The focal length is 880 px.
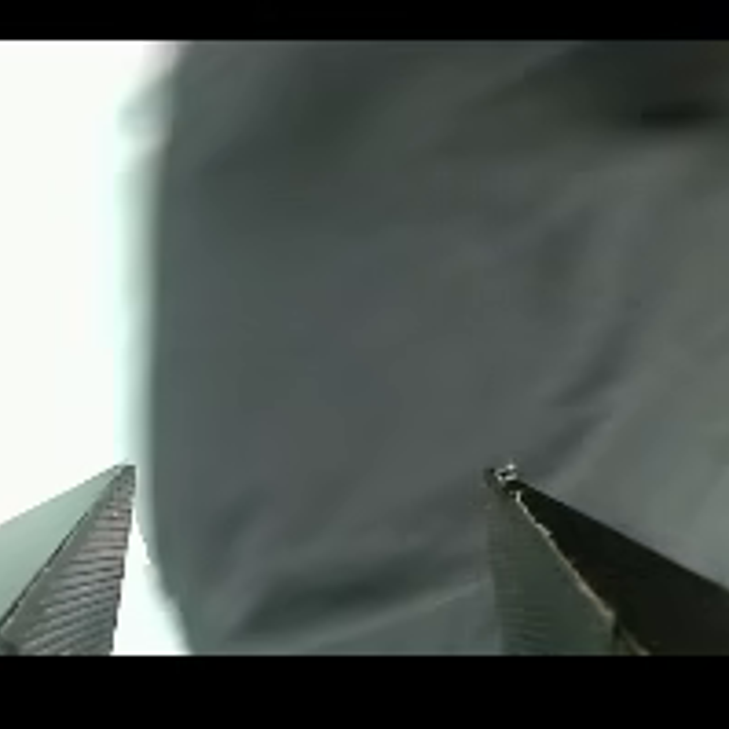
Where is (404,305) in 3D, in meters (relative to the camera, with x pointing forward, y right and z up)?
(0.285, 0.013, 0.019)

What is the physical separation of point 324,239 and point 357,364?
46 mm

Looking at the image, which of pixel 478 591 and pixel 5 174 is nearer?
pixel 5 174

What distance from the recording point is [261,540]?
0.29 meters

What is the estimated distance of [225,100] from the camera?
222 mm

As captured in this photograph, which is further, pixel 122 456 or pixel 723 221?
pixel 723 221

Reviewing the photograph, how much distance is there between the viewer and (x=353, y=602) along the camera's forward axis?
0.34 m

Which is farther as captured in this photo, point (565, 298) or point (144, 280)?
point (565, 298)

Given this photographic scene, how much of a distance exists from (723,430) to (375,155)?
0.847 ft

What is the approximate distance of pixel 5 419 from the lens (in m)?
0.22

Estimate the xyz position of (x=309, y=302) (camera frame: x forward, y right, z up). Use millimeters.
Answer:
(263, -16, 19)

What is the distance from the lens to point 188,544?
0.909 feet

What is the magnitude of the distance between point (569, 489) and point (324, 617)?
0.395 feet

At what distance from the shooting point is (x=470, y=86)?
26.3cm

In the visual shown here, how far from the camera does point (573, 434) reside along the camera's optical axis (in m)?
0.36

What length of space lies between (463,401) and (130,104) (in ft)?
0.53

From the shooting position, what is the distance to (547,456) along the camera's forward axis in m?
0.36

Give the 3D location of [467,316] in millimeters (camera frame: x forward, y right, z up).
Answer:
(303, 35, 16)

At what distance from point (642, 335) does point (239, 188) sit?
7.75 inches

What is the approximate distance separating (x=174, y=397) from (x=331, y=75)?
10.0cm

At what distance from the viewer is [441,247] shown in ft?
0.93
